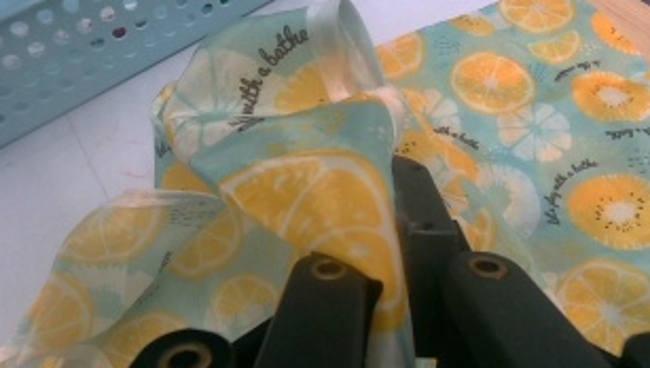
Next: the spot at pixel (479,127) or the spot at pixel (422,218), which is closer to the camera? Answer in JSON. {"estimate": "spot at pixel (422,218)"}
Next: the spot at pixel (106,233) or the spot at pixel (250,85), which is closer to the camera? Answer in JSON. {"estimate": "spot at pixel (250,85)"}
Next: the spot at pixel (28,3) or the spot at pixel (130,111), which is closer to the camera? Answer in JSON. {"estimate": "spot at pixel (28,3)"}
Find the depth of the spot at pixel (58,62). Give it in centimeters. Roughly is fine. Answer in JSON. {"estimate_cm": 28}
